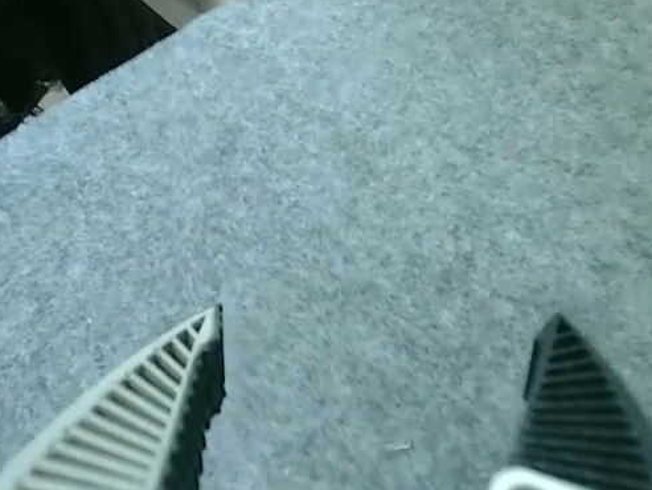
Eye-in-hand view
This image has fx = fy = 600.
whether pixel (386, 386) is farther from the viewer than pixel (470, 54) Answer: nope
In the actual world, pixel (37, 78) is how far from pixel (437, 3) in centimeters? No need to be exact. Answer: 135 cm
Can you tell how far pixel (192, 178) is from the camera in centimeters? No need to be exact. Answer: Roughly 29 cm.
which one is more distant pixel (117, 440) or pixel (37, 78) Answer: It would be pixel (37, 78).
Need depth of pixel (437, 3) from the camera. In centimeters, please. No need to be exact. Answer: Depth: 34 cm.
